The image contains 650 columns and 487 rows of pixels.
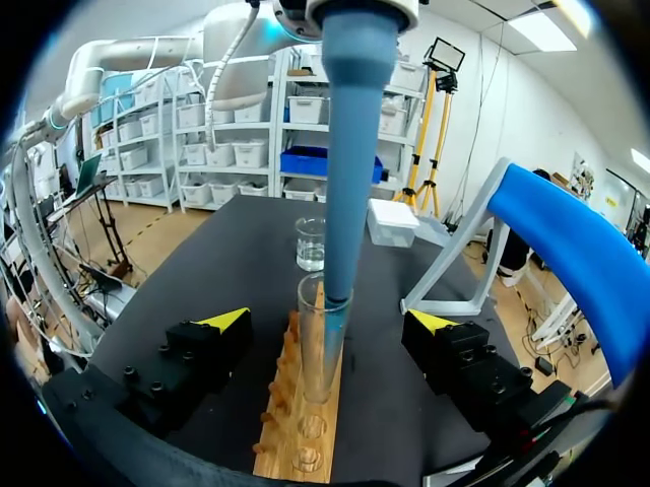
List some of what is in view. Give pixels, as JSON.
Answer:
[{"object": "test tube", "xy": [322, 346]}]

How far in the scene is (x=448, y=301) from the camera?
1.074ft

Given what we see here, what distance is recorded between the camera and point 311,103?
1477 millimetres

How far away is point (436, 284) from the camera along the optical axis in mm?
388

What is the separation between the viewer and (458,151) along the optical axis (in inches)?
76.75

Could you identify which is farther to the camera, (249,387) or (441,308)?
(441,308)

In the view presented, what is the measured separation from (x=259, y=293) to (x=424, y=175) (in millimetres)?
2263

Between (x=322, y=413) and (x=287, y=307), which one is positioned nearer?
(x=322, y=413)

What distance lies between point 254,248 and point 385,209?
0.32 meters

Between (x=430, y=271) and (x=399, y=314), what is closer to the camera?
(x=430, y=271)

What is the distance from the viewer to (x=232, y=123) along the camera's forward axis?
1606mm

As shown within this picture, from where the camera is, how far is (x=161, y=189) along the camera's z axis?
7.334ft

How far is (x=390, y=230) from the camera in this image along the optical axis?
1.545ft

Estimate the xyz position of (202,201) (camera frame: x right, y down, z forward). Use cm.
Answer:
(-133.4, -37.8, 195.6)

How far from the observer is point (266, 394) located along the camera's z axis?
19.3 centimetres

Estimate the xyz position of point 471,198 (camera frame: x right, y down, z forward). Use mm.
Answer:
(1764, -482, 2206)

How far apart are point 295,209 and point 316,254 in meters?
0.28

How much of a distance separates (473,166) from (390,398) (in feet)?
8.66
